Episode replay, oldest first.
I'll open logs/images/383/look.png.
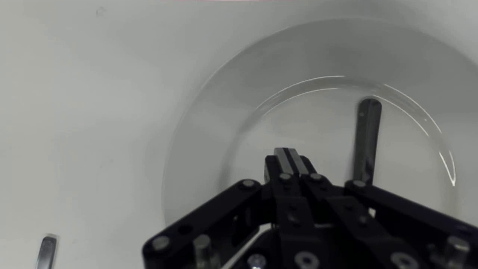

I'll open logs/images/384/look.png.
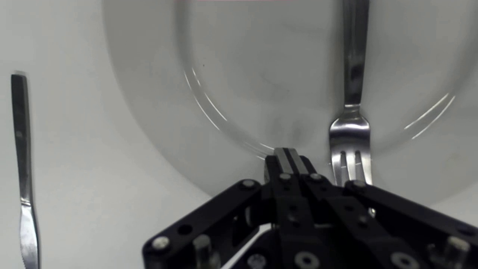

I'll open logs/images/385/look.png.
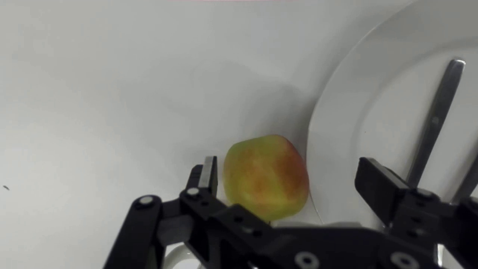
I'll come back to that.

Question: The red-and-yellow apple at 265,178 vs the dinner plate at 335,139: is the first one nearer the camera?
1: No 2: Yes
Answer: 2

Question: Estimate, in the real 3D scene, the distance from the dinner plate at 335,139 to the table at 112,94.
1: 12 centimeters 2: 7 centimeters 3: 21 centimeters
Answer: 3

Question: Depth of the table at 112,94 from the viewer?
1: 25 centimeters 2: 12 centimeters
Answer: 1

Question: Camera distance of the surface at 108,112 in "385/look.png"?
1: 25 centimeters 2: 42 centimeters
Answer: 1

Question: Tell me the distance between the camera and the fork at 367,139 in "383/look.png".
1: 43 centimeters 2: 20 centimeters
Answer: 2

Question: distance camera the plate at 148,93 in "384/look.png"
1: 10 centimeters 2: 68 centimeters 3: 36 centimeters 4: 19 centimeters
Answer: 4

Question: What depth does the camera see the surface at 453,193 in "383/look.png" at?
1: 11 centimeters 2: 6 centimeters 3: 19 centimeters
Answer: 3

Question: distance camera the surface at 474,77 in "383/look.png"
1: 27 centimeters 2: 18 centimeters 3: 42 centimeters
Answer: 2

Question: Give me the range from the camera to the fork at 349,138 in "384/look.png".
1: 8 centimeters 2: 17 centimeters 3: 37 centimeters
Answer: 2

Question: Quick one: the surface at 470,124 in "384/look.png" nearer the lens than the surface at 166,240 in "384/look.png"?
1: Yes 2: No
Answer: 2

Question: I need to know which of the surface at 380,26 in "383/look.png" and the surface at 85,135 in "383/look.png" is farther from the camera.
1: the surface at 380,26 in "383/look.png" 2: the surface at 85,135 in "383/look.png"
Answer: 2

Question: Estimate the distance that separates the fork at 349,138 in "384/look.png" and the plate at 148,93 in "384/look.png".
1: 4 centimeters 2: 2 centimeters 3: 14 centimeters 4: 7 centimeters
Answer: 3

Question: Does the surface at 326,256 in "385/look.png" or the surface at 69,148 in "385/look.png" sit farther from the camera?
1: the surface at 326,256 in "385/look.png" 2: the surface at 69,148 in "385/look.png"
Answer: 2

